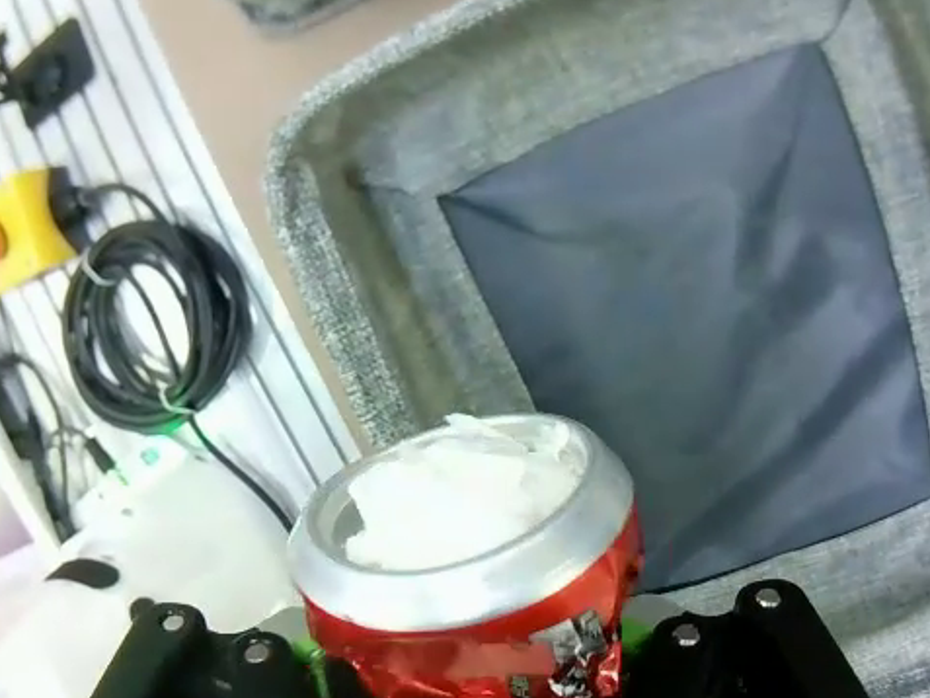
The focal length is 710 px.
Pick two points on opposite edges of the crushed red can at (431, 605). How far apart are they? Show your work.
True size ≈ 4.8 cm
Edges: (309, 615), (626, 591)
Size in pixels = √((626 - 309)² + (615 - 591)²) = 318 px
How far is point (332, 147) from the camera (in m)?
0.24
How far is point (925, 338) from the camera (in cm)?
24.1
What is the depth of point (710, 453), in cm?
28.0
